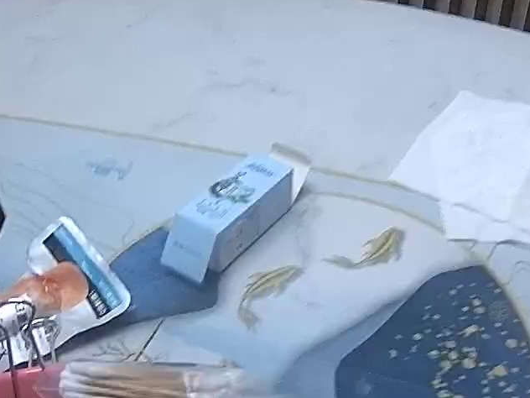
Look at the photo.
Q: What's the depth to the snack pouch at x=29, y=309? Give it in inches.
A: Depth: 12.2 inches.
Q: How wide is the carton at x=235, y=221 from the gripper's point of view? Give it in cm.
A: Approximately 3.8 centimetres.
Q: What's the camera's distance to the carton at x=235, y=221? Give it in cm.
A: The carton at x=235, y=221 sits about 32.7 centimetres away.
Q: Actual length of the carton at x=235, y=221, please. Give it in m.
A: I make the carton at x=235, y=221 about 0.091 metres.
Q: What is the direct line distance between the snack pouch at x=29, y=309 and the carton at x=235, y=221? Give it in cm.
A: roughly 11.8 centimetres
